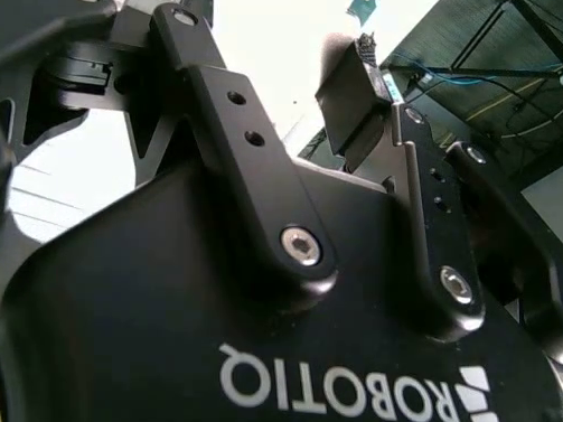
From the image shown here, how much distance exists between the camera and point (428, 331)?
8.0 cm

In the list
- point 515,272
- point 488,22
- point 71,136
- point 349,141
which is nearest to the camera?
point 515,272

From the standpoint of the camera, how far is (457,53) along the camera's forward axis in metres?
1.203

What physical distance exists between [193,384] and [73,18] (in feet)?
0.266

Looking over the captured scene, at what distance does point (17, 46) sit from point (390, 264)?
0.083 metres

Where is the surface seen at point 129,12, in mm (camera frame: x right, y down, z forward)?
(-41, -53, 116)

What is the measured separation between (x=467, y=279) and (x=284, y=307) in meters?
0.038

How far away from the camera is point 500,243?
11.5 centimetres

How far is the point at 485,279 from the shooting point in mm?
116

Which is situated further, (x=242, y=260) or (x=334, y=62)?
(x=334, y=62)

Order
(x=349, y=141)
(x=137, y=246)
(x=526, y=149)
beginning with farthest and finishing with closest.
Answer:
(x=526, y=149) > (x=349, y=141) > (x=137, y=246)

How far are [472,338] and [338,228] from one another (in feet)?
0.107

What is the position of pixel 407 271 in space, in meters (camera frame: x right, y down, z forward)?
(0.024, 0.011, 0.085)

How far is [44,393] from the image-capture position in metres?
0.053

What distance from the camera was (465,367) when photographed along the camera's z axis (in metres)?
0.080

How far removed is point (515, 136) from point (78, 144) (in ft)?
4.705

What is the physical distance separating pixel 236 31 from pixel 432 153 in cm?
7.3

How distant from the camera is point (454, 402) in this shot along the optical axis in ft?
0.243

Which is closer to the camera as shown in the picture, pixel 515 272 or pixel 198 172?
pixel 198 172

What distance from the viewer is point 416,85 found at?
49.59 inches

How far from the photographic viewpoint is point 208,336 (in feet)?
0.209

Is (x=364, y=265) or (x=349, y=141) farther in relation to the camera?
(x=349, y=141)

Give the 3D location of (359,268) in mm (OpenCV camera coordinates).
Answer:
(15, 11, 85)
